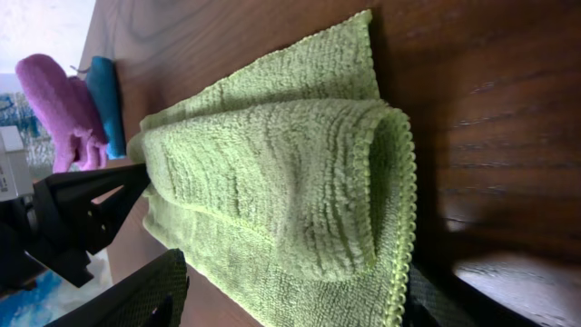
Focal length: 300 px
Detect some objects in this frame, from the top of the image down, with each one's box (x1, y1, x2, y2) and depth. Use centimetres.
- purple towel: [15, 54, 107, 173], 37.3 cm
- blue towel: [86, 56, 126, 159], 39.7 cm

